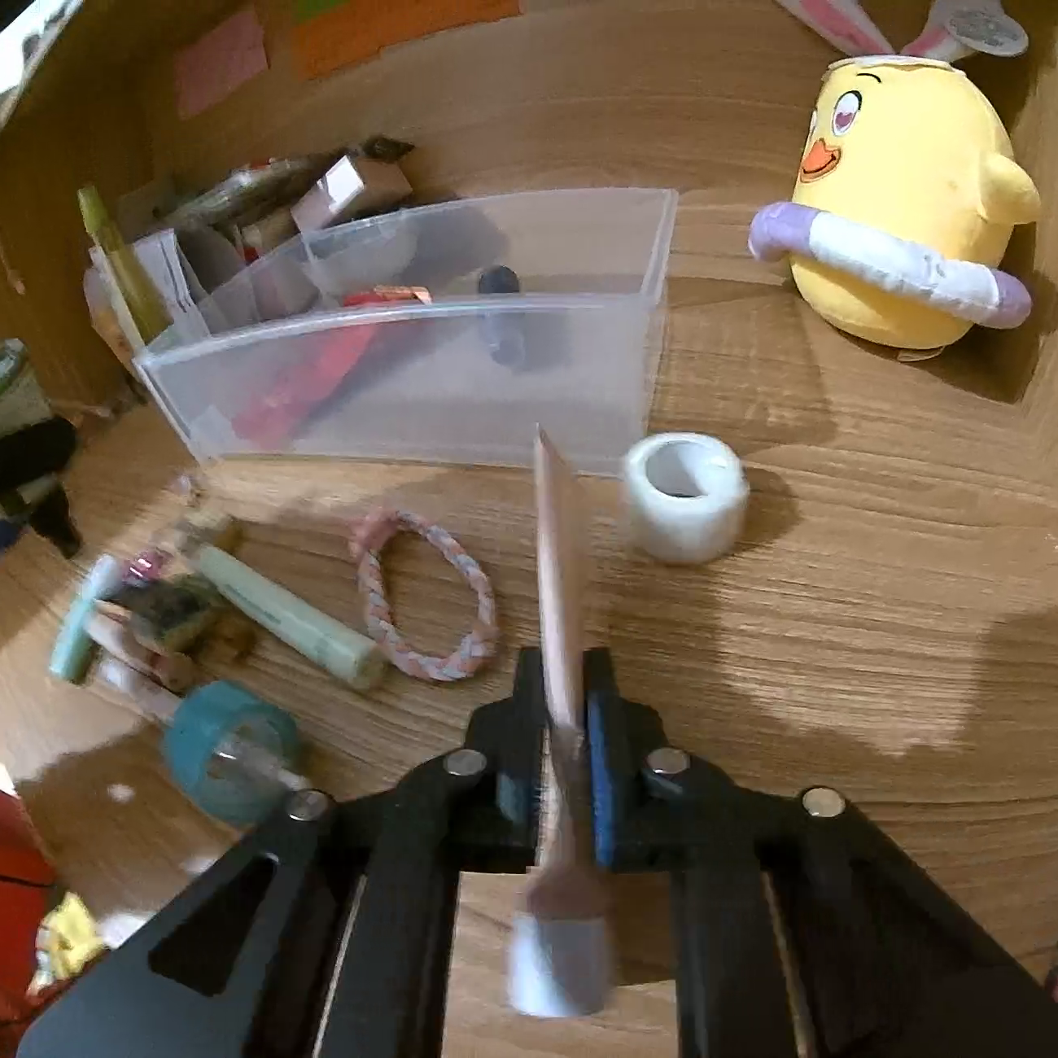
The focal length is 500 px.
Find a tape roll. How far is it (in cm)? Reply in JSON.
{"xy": [684, 483], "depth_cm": 16.8}
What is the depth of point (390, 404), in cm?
18.3
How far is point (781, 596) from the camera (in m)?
0.146
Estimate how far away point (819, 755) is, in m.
0.112
